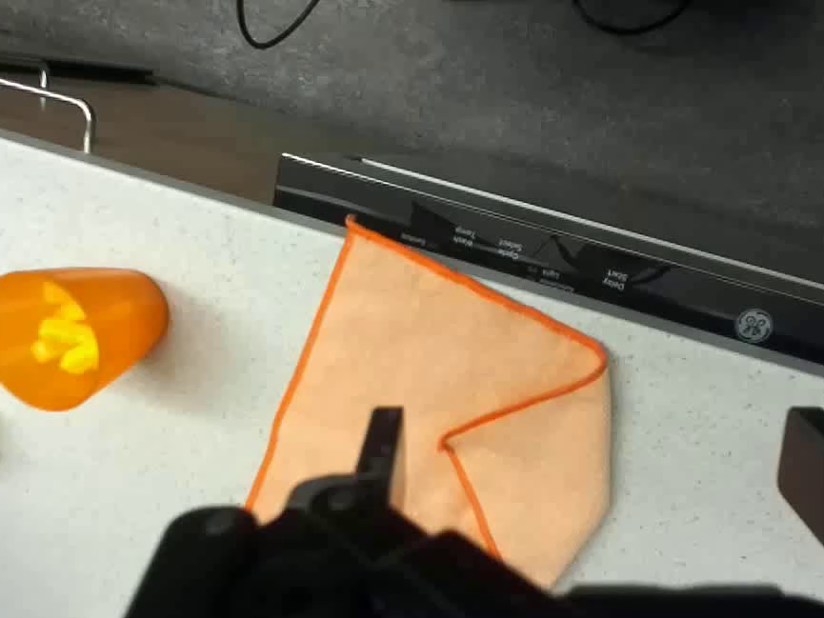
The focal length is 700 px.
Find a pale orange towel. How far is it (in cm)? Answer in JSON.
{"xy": [426, 346], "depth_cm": 40.3}
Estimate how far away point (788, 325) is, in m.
0.41
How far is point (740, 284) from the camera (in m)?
0.41
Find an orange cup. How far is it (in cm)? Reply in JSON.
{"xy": [117, 317], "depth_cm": 38.7}
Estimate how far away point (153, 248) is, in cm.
43.2
